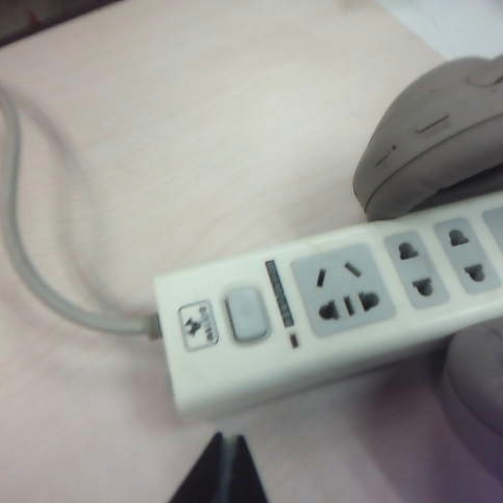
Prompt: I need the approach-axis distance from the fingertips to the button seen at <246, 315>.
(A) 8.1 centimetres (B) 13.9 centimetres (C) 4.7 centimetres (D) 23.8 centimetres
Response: (A) 8.1 centimetres

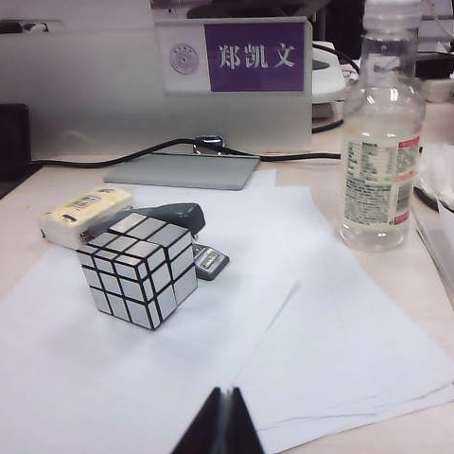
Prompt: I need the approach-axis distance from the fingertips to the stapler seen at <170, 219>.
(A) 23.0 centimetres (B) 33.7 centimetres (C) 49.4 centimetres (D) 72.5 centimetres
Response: (A) 23.0 centimetres

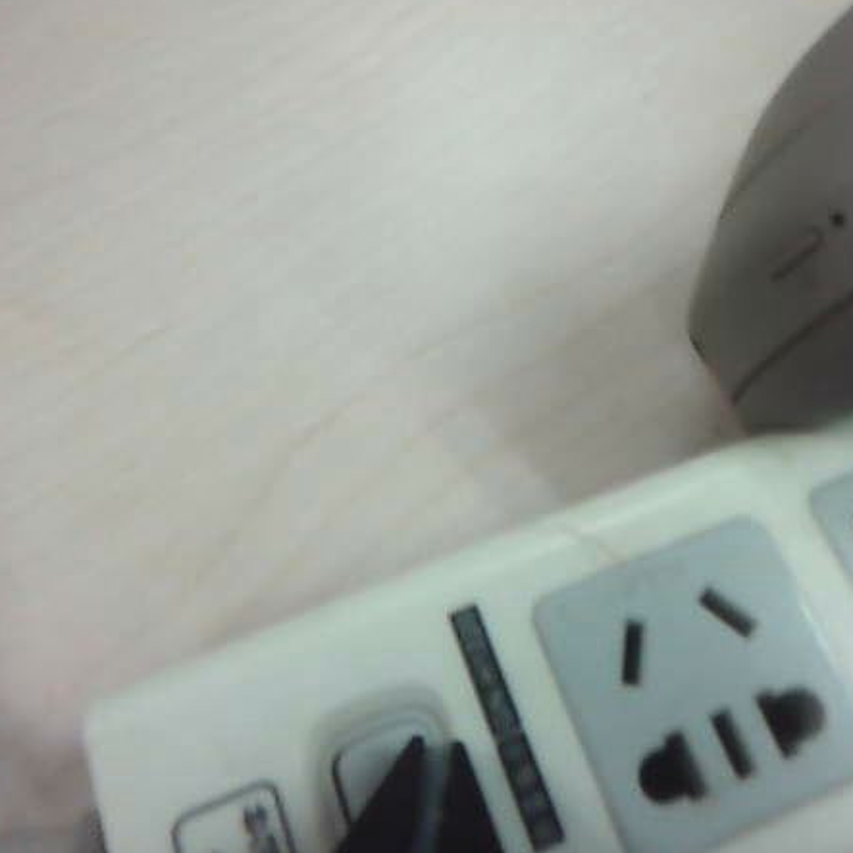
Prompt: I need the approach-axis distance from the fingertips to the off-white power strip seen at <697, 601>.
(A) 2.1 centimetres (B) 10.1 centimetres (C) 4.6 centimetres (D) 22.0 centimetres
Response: (A) 2.1 centimetres

